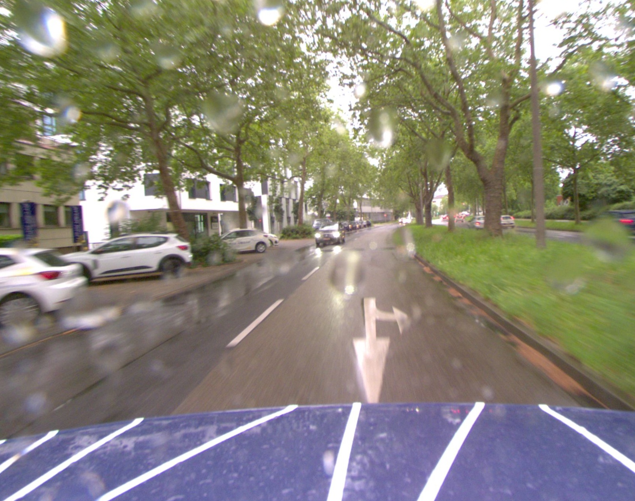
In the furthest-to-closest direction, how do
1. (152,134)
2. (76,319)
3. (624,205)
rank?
(624,205), (152,134), (76,319)

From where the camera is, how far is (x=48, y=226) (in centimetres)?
2436

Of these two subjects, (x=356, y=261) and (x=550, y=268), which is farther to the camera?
(x=356, y=261)

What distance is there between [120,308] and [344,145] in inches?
1255

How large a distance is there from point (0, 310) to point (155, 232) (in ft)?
26.9

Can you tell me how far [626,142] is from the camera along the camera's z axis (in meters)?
22.5

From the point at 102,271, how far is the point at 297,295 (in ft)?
22.4

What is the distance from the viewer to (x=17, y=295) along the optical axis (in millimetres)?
7158

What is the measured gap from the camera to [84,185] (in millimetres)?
17797

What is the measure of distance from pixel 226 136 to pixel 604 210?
38889 mm

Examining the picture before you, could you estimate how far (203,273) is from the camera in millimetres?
14506

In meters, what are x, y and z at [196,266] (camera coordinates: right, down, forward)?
(-4.74, 0.57, 15.51)

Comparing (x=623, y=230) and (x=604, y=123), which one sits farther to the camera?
(x=604, y=123)

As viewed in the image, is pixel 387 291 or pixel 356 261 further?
pixel 356 261

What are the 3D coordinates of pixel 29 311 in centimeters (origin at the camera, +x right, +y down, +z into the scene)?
(-497, 103, 715)

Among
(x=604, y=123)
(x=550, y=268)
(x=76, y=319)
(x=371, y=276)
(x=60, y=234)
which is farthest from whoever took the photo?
(x=60, y=234)

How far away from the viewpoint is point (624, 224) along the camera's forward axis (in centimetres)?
1761

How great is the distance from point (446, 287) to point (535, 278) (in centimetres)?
212

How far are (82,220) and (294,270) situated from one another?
46.9 feet

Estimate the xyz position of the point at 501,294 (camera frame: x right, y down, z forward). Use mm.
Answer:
(2872, 685, 5380)

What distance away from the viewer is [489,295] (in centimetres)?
593

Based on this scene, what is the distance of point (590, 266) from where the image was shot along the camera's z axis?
7.18m

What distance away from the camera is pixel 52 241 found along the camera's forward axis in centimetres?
2456
